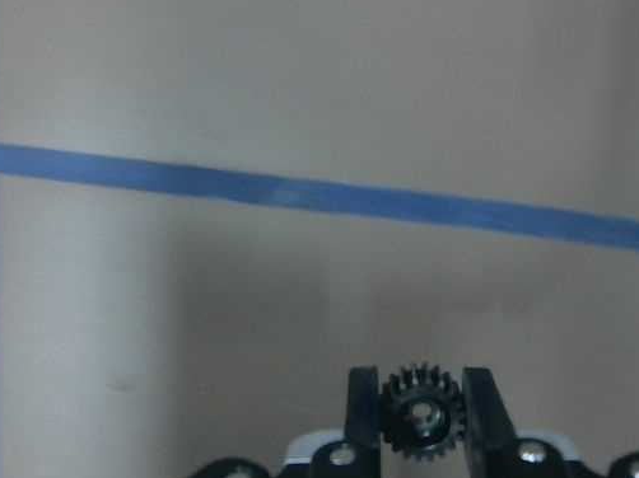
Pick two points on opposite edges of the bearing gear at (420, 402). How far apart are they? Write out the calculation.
True size ≈ 2.3 cm
Edges: (418, 367), (425, 458)
Size in pixels = √((425 − 418)² + (458 − 367)²) = 91 px
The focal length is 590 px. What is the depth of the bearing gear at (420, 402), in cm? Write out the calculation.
Distance from the camera = focal length × true size / size in pixels = 590 × 2.3 / 91 = 14.9 cm
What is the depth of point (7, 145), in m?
0.20
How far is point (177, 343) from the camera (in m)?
0.20
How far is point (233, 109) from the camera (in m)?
0.19
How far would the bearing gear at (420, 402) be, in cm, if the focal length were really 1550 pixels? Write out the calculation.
Distance from the camera = focal length × true size / size in pixels = 1550 × 2.3 / 91 = 39.2 cm
